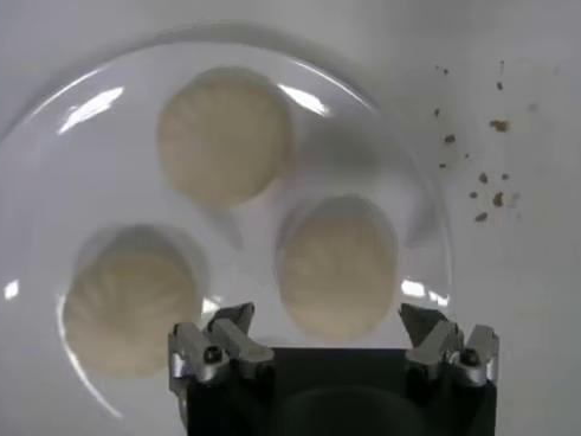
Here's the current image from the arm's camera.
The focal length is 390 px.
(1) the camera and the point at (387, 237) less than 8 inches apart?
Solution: No.
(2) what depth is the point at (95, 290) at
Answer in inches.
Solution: 9.8 inches from the camera.
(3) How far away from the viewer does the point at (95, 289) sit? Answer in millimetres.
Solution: It's roughly 248 millimetres from the lens.
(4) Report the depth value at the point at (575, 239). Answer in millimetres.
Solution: Maybe 285 millimetres.
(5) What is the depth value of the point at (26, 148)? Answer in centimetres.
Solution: The depth is 24.5 centimetres.
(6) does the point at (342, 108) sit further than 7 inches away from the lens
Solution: Yes.
